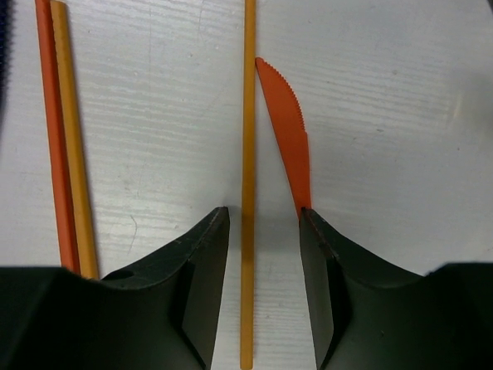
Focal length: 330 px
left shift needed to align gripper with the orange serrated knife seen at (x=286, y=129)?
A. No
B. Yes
A. No
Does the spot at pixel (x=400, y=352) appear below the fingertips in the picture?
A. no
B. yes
B. yes
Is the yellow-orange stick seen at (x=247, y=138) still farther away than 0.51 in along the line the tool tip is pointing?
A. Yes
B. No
A. Yes
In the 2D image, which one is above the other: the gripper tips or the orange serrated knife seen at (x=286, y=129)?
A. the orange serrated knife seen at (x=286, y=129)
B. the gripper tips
A. the orange serrated knife seen at (x=286, y=129)
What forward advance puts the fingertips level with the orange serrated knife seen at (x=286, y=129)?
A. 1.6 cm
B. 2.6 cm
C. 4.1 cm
B. 2.6 cm
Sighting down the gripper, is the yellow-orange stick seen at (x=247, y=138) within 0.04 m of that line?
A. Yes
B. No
A. Yes
